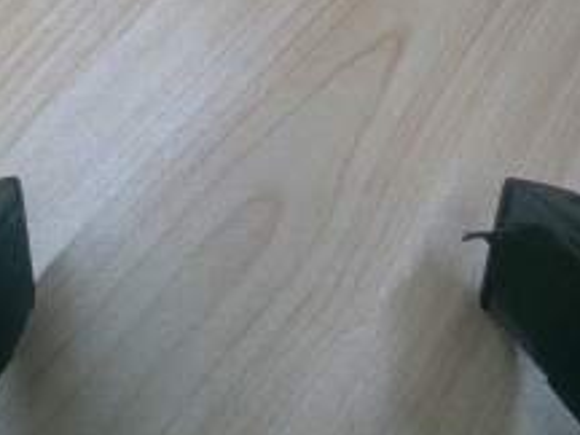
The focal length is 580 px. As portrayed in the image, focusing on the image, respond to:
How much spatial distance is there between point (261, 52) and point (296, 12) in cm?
1.4

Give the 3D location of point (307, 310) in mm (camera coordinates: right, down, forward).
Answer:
(3, 16, 102)

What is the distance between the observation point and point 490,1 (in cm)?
13.8

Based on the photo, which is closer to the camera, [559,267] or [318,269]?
[559,267]

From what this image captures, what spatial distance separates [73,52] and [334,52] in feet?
0.18

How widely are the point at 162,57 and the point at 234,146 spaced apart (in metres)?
0.03

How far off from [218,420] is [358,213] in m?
0.04

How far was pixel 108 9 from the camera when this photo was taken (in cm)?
12.5

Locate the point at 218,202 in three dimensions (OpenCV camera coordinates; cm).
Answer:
(-1.4, -0.3, 10.9)

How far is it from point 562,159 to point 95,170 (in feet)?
0.30

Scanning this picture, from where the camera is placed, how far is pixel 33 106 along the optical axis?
113 millimetres

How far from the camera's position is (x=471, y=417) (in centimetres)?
9.8

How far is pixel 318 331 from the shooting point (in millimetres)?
101

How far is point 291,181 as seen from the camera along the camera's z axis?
0.11 m

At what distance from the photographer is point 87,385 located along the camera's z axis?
92 mm

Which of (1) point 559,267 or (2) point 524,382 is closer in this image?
(1) point 559,267

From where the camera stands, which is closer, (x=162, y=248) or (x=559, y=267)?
(x=559, y=267)

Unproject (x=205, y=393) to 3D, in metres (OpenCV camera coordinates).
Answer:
(-0.014, 0.029, 0.094)

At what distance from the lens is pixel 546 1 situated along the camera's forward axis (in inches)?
5.49

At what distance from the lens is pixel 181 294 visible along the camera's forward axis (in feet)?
0.33
